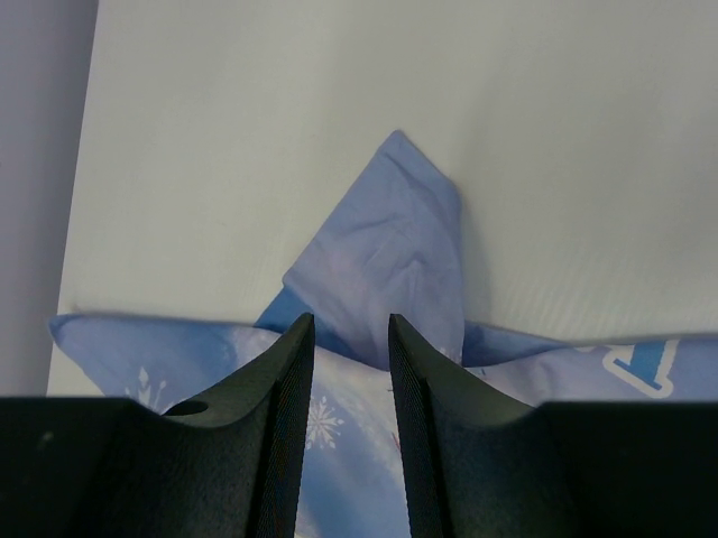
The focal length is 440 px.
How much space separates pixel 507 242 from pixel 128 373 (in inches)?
14.77

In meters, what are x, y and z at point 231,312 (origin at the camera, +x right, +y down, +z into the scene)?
(-0.110, 0.035, 0.376)

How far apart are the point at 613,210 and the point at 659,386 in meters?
0.102

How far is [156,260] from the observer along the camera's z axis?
1.354ft

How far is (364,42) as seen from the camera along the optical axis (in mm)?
304

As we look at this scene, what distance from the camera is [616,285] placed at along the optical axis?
25.0 cm

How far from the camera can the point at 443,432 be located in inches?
2.40

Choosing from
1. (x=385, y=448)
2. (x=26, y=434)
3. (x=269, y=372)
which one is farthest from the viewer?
(x=385, y=448)

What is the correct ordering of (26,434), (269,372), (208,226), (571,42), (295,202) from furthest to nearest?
(208,226) → (295,202) → (571,42) → (269,372) → (26,434)

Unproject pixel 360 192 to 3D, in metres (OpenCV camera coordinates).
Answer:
(0.000, -0.056, 0.311)

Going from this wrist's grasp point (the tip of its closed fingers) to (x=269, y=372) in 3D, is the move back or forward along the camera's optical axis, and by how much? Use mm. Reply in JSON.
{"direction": "back", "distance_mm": 54}

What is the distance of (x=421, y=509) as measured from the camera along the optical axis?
84 millimetres

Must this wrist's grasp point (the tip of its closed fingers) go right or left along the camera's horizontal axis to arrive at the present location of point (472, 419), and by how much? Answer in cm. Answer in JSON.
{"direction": "right", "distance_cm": 2.0}

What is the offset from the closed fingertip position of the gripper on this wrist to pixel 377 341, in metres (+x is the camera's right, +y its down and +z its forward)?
(0.015, 0.030, 0.158)

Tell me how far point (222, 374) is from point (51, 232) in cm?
28.7

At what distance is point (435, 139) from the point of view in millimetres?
288

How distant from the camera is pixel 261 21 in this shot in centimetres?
33.9

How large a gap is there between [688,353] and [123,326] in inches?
17.91

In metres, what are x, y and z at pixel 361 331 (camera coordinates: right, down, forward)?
(0.001, 0.042, 0.314)

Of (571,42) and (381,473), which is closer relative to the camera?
(571,42)

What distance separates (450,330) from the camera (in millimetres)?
278

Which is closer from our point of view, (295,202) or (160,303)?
(295,202)

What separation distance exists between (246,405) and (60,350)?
1.761ft

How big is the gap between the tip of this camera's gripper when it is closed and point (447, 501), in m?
0.087

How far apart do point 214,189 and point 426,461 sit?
1.126ft

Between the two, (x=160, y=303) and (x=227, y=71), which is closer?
(x=227, y=71)

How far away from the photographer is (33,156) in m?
0.447
